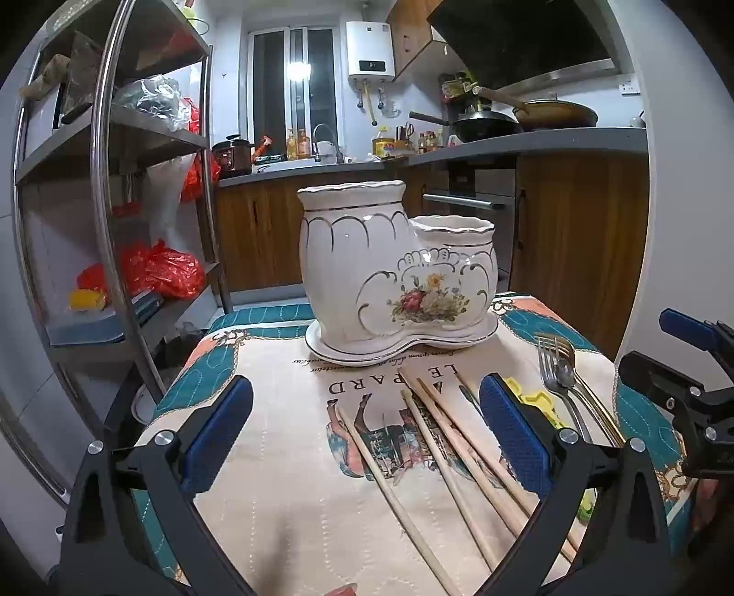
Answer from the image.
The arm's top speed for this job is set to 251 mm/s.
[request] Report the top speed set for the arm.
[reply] 251 mm/s
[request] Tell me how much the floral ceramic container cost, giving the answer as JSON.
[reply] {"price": null, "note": "can't tell from the photo"}
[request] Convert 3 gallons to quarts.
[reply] 3 gallons is equal to 12 quarts.
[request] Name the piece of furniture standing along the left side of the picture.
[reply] A metal shelving rack
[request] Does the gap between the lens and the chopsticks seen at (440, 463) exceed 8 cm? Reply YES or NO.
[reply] YES.
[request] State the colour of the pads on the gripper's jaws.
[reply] Dark blue
